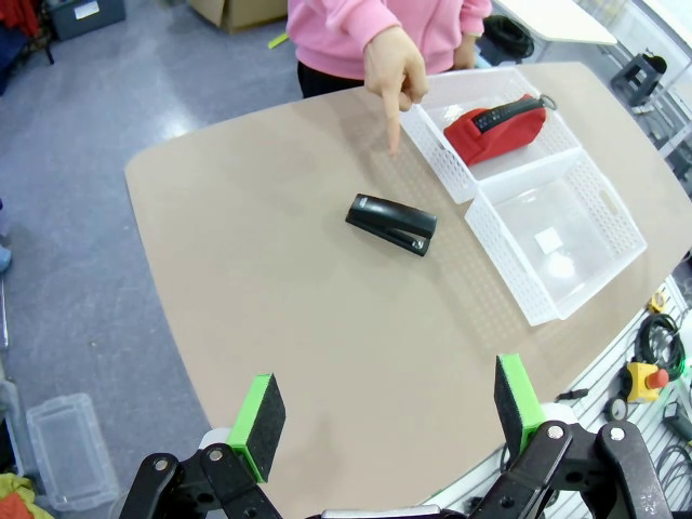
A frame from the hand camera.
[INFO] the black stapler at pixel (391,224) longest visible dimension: 11.1 centimetres.
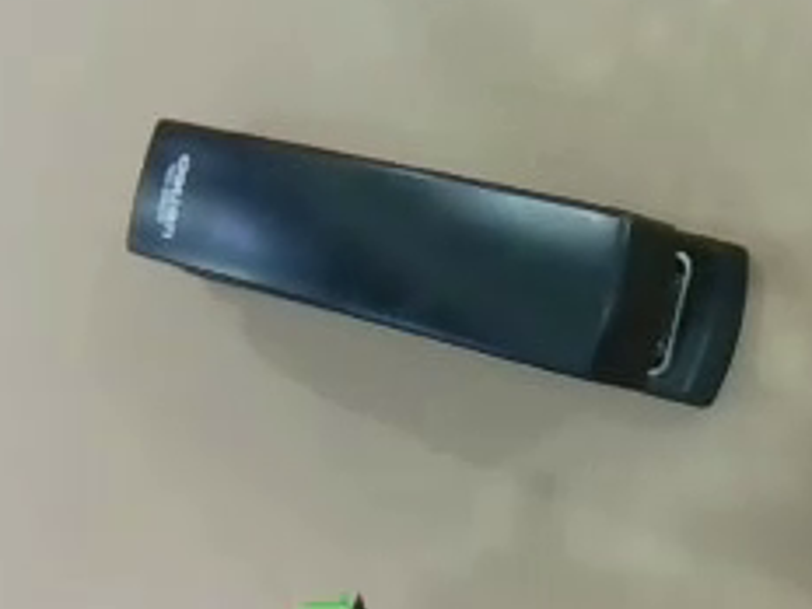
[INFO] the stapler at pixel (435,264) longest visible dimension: 12.0 centimetres.
